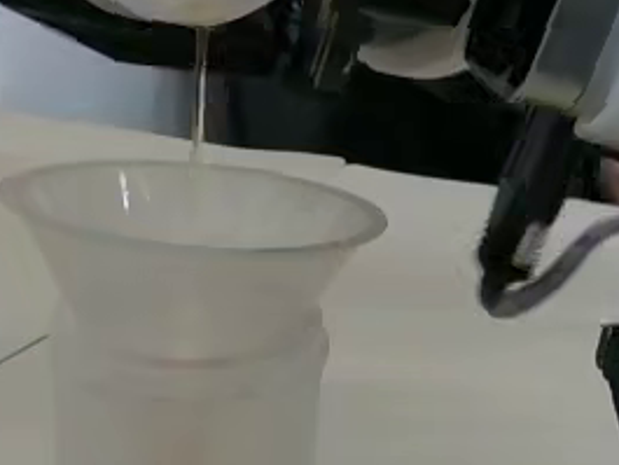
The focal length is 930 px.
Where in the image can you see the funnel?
(195, 234)

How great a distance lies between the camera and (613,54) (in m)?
0.155

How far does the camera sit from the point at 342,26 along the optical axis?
17.6 cm

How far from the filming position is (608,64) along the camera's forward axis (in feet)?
0.513

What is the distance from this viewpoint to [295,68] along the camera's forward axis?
19.1 cm

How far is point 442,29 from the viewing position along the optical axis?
7.07 inches

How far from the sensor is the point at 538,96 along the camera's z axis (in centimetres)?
16.9
